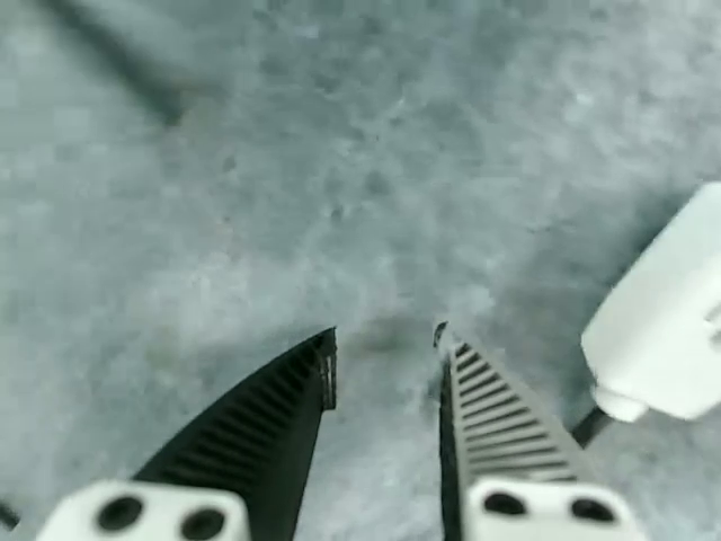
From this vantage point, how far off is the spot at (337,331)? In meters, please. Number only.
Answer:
0.129
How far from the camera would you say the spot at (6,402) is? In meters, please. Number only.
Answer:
0.141
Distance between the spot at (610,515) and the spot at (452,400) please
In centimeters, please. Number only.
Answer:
3.3
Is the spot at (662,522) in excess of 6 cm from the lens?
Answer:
yes
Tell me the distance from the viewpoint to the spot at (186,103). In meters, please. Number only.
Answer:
0.104
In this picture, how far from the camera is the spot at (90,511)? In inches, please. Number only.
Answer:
2.8
